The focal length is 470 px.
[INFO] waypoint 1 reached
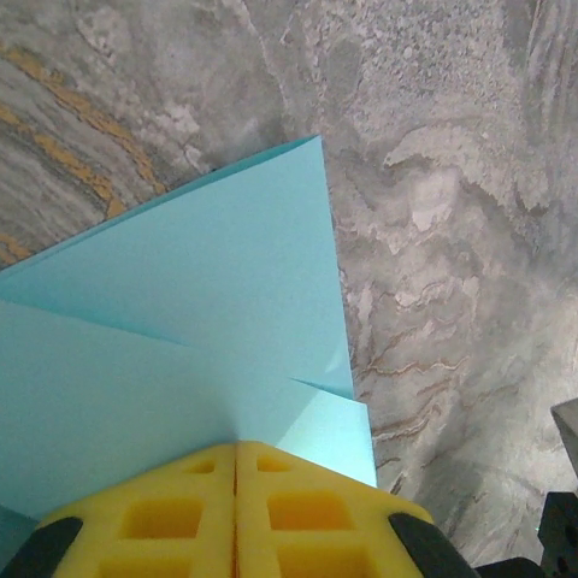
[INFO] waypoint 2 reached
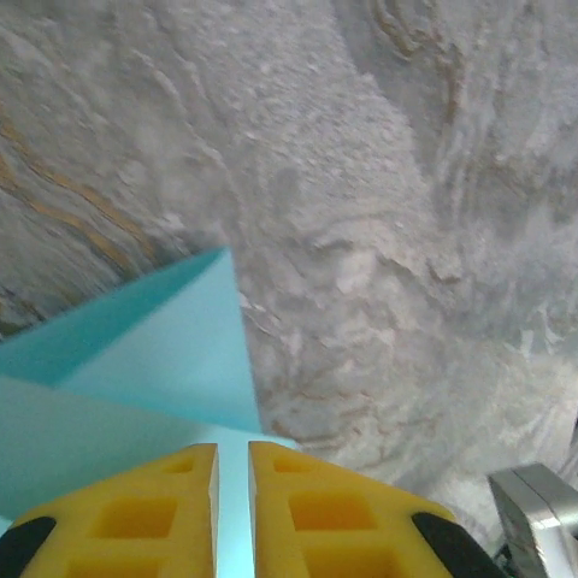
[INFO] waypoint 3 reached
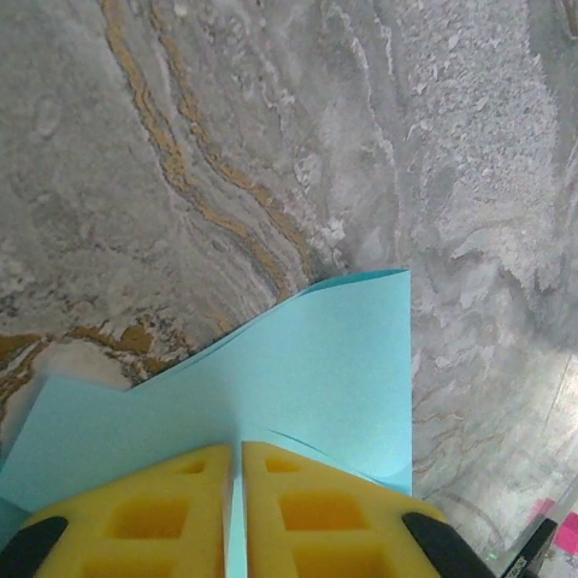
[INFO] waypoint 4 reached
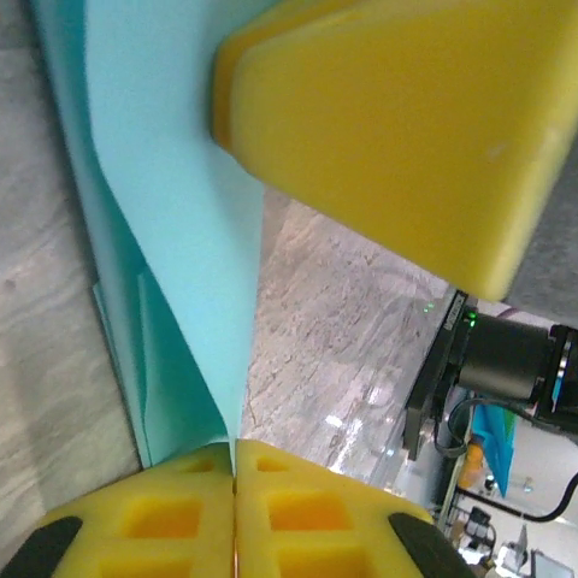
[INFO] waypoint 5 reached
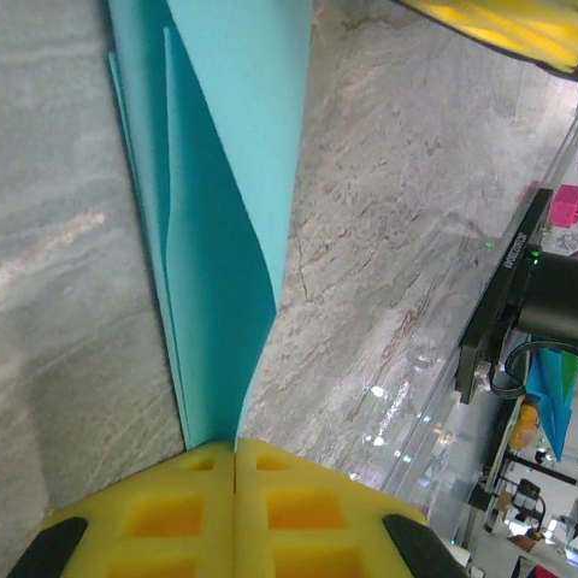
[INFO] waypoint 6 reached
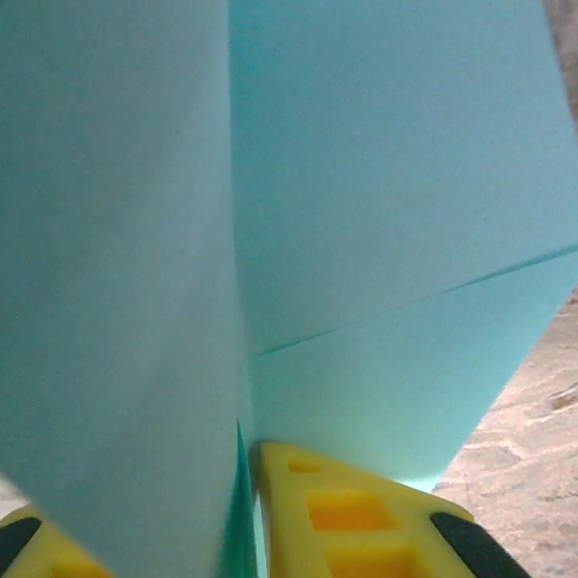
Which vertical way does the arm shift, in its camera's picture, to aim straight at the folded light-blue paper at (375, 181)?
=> up
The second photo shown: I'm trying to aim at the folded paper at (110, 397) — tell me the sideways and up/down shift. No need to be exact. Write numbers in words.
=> one inch to the left, zero inches up
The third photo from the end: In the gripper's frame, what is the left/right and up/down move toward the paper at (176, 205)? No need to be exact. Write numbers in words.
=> zero inches to the left, two inches up
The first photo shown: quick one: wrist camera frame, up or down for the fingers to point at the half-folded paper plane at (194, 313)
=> up
